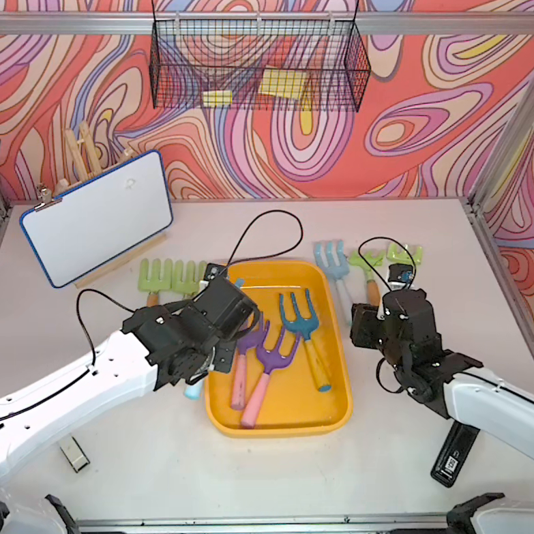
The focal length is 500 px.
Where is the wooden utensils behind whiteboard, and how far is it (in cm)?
(79, 157), 90.7 cm
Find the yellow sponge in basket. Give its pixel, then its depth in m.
(289, 84), 0.914 m
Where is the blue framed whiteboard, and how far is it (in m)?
(112, 204), 0.928 m
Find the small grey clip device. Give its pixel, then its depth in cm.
(82, 462), 82.2 cm
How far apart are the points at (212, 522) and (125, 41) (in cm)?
87.4
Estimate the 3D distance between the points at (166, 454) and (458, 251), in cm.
77.3
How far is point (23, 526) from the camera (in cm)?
54.1
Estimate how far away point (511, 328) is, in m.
1.016
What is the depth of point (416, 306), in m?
0.673
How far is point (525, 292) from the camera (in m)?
1.101
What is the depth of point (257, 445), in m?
0.864
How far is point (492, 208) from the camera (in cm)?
122.5
